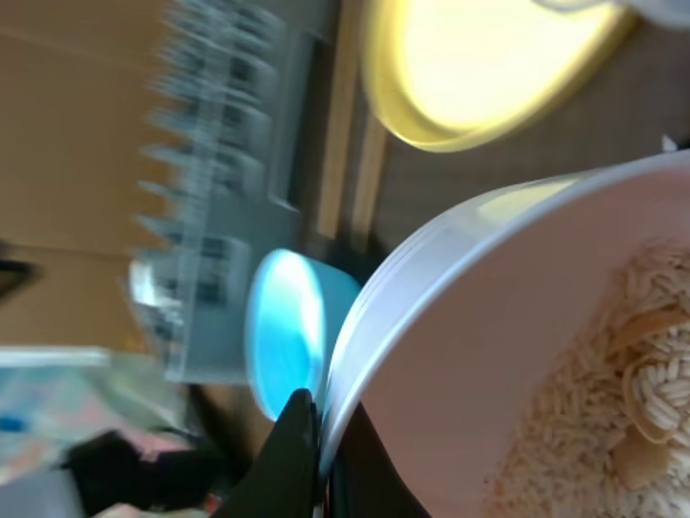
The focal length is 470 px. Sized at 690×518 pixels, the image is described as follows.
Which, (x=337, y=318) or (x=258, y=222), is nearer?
(x=337, y=318)

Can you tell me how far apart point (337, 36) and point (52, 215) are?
742mm

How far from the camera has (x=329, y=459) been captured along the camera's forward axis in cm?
6.8

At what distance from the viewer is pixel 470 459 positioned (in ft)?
0.426

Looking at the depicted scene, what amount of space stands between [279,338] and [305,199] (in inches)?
4.77

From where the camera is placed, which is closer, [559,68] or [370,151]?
[559,68]

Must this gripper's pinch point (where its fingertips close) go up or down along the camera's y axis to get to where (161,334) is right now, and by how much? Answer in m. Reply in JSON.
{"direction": "down", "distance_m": 0.049}

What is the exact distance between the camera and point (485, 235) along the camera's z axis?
7.1cm

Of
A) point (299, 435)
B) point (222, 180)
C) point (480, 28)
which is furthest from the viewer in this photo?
point (222, 180)

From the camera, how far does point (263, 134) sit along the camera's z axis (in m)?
0.387

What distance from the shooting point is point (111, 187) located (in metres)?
0.911

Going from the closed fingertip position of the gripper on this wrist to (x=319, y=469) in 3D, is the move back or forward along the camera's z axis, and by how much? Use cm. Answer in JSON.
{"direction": "back", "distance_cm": 2.7}

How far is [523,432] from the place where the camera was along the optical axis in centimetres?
13.3

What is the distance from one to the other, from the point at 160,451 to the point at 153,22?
818mm

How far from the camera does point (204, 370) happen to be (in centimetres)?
39.3

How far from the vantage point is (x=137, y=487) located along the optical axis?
441 millimetres

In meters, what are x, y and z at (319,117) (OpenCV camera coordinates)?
(-0.022, -0.121, 0.398)

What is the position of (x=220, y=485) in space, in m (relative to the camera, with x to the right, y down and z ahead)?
(-0.130, 0.237, 0.480)

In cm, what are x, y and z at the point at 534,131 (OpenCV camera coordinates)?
(8.7, -5.9, 22.0)

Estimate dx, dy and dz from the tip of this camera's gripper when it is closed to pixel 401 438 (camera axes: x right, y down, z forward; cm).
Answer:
(2.0, 1.1, 2.5)

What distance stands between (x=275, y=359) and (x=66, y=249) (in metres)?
0.720

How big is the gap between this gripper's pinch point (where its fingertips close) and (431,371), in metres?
0.038

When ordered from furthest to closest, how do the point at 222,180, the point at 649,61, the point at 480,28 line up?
the point at 222,180 → the point at 480,28 → the point at 649,61

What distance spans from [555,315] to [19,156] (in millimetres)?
982

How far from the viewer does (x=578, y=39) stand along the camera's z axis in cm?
20.2

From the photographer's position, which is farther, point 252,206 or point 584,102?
point 252,206

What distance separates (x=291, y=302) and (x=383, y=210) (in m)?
0.112
